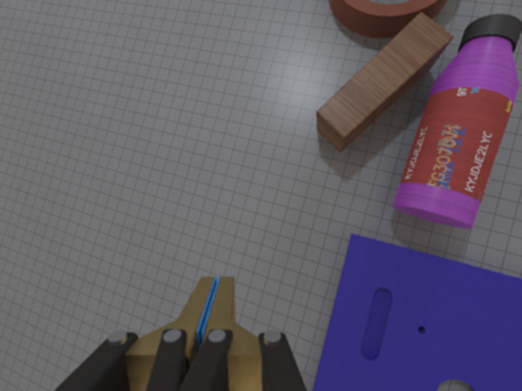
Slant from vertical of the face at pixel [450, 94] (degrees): 45
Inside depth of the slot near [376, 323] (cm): 0.5
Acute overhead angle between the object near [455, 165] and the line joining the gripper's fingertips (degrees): 70
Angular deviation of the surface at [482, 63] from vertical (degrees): 66
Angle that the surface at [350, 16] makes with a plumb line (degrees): 0
